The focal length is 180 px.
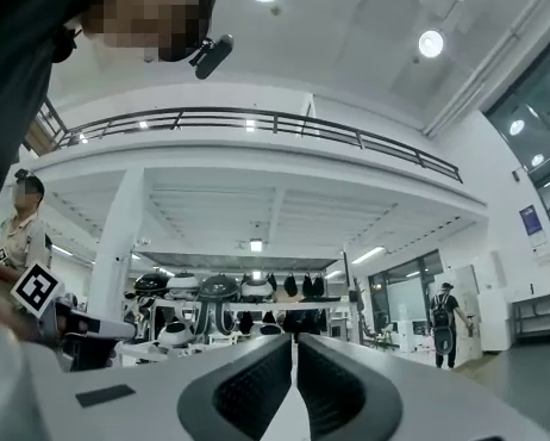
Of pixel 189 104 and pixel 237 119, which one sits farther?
pixel 189 104

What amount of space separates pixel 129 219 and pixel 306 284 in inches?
74.12

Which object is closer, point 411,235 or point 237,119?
point 237,119

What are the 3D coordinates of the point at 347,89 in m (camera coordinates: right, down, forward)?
(1.309, -2.589, 3.033)

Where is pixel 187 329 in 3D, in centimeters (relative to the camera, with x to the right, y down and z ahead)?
(-73.0, 84.6, 123.5)

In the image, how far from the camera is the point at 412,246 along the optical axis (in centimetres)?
392.7

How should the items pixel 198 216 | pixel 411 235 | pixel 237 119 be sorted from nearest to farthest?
pixel 237 119 → pixel 198 216 → pixel 411 235

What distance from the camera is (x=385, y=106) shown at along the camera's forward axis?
122.10 inches

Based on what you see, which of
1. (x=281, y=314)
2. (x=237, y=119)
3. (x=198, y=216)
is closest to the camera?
(x=281, y=314)

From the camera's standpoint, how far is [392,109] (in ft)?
10.25

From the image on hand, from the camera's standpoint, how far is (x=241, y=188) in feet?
7.72

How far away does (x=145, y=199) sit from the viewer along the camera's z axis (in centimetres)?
169.5

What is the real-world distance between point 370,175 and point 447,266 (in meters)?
3.04

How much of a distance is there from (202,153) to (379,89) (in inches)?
141.09

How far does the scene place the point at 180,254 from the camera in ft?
4.71

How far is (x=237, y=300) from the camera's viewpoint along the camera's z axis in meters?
1.33

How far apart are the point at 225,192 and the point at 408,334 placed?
5202 mm

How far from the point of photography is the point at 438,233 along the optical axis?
122.10 inches

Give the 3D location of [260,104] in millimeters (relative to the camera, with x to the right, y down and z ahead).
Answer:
(-426, -2976, 4356)

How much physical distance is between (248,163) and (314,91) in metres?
2.57

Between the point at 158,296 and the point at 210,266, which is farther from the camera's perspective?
the point at 210,266

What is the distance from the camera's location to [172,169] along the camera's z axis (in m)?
1.69

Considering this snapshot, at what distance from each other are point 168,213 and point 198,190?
0.97 meters
